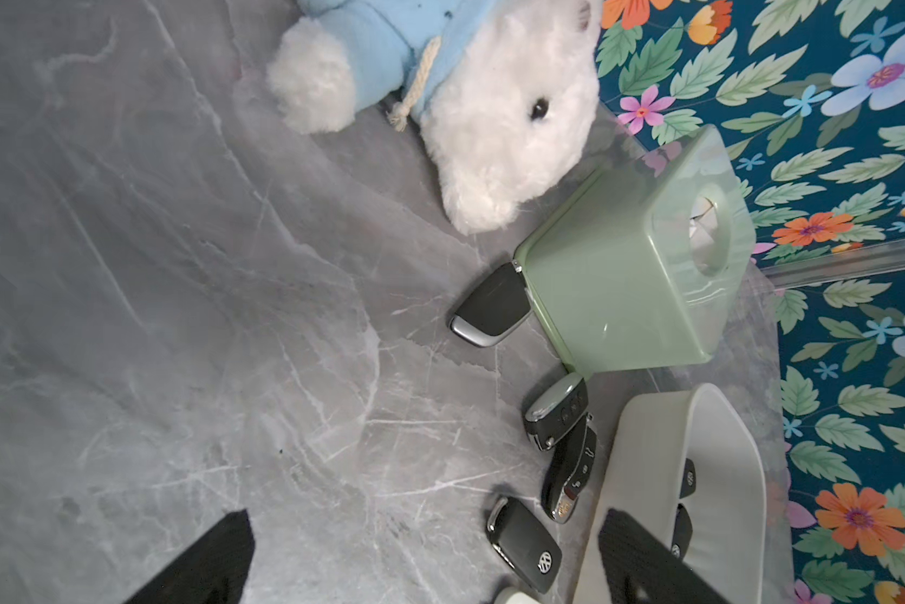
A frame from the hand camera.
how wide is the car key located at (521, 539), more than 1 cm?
yes
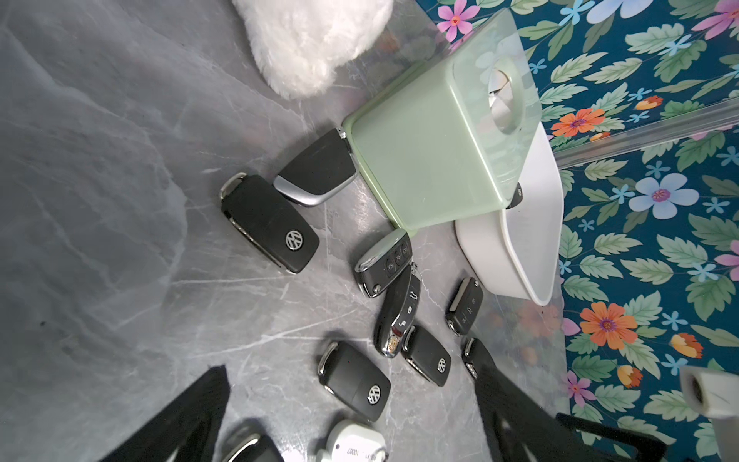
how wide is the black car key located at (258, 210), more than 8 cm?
no
